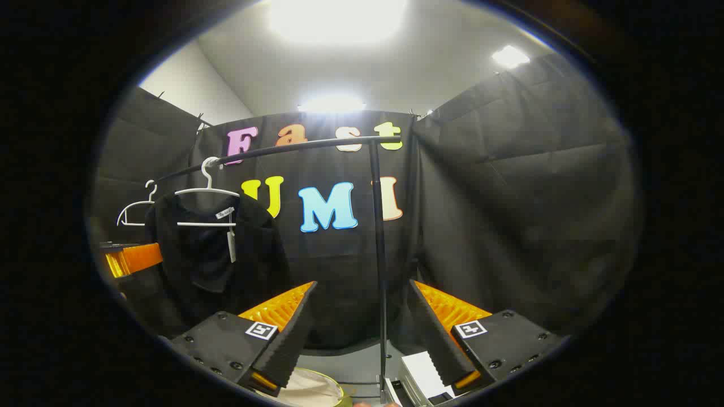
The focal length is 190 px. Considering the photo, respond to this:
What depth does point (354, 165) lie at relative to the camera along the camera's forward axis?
118.3 cm

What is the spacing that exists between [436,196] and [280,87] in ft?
8.91

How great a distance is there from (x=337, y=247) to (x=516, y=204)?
1.00m

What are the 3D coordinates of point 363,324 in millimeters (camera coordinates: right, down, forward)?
(2, 928, 1020)

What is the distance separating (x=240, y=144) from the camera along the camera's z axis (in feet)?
3.54

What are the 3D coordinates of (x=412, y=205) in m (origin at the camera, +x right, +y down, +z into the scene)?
(0.317, -0.017, 1.141)

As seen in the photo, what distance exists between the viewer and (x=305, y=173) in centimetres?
115.5

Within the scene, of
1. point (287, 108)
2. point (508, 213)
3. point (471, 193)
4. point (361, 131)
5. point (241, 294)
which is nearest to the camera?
point (241, 294)

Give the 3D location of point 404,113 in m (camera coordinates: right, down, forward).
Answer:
(0.356, -0.939, 1.368)

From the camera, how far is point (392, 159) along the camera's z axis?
3.987 feet

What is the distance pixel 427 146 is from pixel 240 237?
3.974 feet

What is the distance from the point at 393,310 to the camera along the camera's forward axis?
109.8cm

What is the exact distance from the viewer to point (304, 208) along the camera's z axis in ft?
3.64

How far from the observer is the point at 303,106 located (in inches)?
97.45

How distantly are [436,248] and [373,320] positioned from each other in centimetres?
72.7

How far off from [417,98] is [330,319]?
11.887ft

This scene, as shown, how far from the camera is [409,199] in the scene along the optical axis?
1.16 m

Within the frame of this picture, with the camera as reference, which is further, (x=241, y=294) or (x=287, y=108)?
(x=287, y=108)

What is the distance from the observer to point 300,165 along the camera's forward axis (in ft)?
3.82

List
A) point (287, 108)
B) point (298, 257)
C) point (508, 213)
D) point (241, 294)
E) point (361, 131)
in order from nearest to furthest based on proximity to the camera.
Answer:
point (241, 294) → point (508, 213) → point (298, 257) → point (361, 131) → point (287, 108)

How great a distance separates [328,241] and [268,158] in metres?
0.80

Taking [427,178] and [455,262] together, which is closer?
[455,262]
